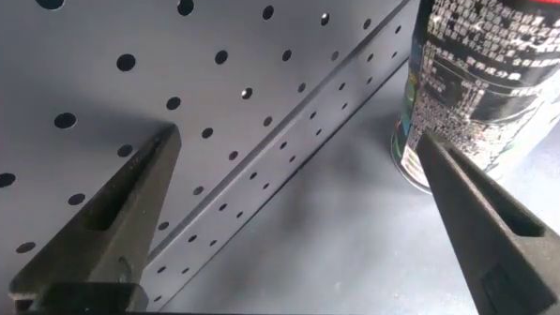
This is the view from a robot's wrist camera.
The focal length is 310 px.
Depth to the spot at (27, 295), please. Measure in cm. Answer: 6.2 cm
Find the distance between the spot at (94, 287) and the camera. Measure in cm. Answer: 6.4 cm
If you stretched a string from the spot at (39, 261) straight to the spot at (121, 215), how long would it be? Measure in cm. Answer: 1.9 cm
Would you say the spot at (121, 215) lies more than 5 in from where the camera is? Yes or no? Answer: No
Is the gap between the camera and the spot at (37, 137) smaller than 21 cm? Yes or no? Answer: Yes
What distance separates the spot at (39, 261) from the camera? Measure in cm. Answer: 6.8 cm
